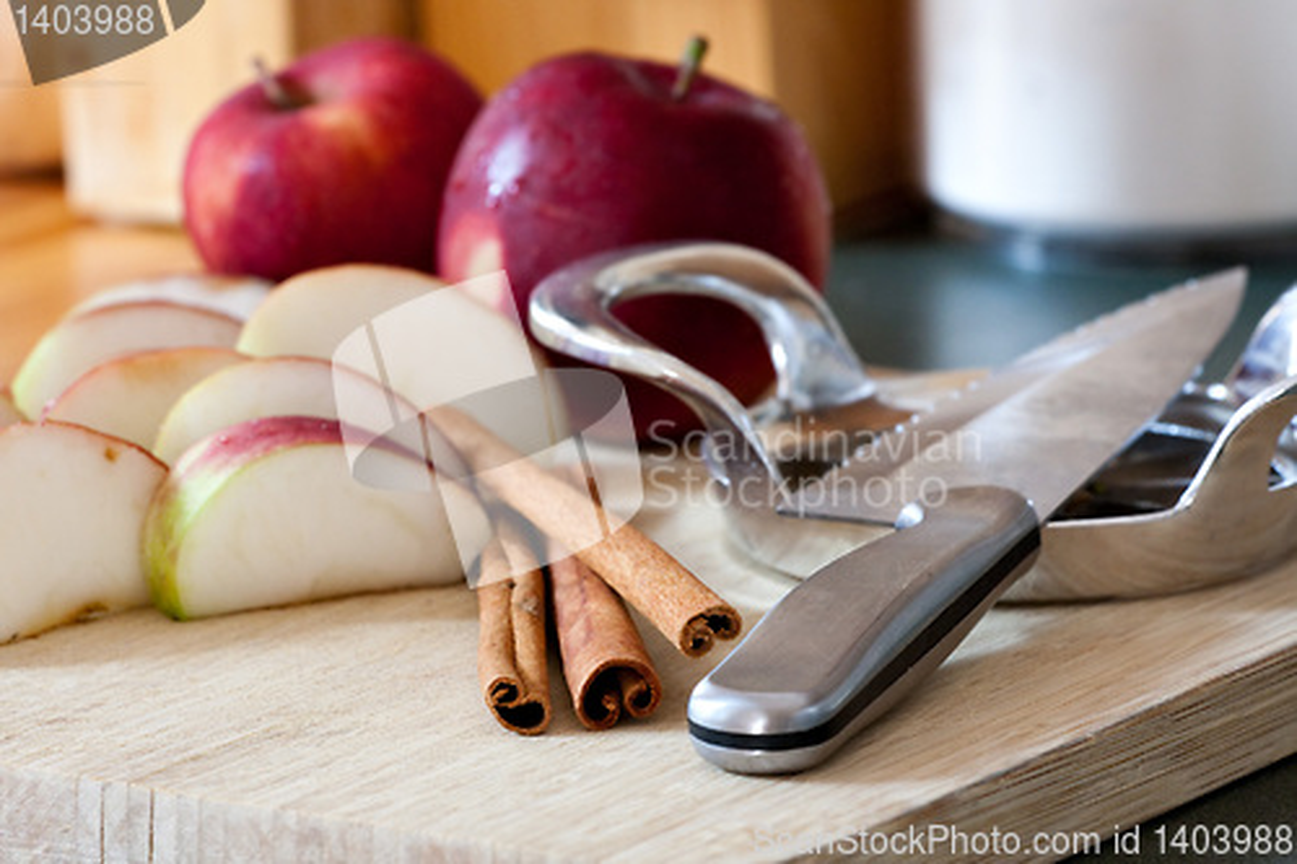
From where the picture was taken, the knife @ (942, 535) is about 468 millimeters away.
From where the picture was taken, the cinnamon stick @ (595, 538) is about 526 millimeters away.
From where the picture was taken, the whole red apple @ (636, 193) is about 627 millimeters away.
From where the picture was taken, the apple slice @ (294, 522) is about 529 millimeters away.
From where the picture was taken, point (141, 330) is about 616 millimeters away.
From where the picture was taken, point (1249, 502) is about 500 millimeters away.
